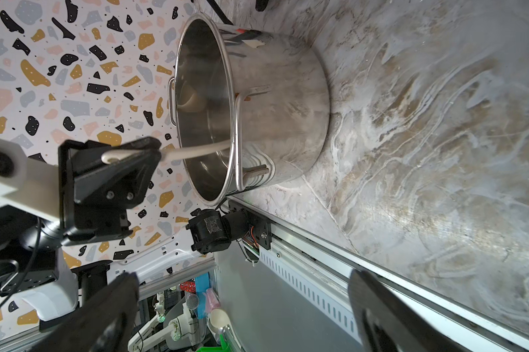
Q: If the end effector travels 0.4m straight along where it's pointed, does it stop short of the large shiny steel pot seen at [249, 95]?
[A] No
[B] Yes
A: [A] No
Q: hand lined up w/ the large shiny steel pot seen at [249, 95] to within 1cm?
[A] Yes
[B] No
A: [B] No
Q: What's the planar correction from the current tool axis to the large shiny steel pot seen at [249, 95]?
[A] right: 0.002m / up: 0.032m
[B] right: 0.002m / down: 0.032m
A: [A] right: 0.002m / up: 0.032m
